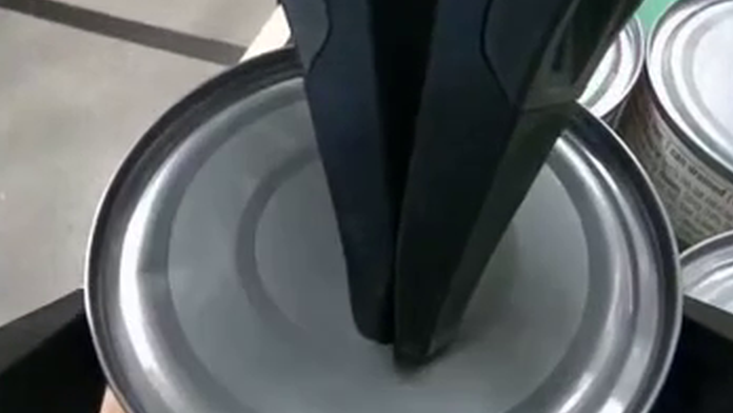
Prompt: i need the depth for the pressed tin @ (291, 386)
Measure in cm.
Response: 8.8 cm

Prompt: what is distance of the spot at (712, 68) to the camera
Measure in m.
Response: 0.174 m

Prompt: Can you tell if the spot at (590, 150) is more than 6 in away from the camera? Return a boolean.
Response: false

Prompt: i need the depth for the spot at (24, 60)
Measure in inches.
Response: 60.7 in

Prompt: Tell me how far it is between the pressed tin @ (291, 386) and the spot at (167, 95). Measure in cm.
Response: 146.9 cm

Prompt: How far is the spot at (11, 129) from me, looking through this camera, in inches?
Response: 55.4 in

